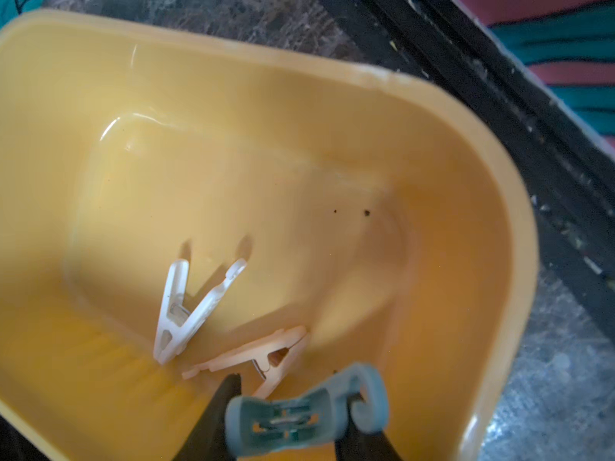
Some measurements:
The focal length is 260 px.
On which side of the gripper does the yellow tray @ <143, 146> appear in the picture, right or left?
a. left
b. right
a. left
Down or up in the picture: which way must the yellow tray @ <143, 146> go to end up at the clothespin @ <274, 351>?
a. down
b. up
a. down
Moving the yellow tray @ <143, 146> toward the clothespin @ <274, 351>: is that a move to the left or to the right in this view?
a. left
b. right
b. right
